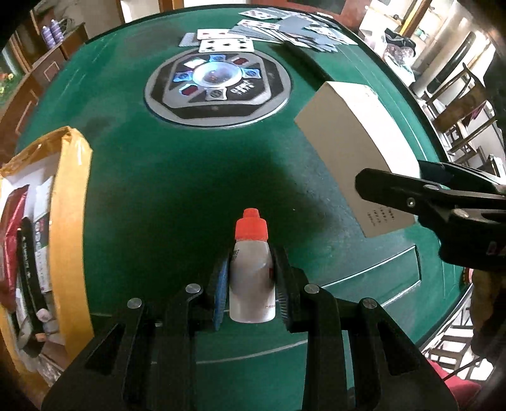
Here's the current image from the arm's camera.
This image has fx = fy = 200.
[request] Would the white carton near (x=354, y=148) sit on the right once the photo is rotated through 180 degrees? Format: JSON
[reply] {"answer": "no"}
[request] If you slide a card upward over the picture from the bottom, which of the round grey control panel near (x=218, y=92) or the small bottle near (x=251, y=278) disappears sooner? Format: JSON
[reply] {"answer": "the small bottle"}
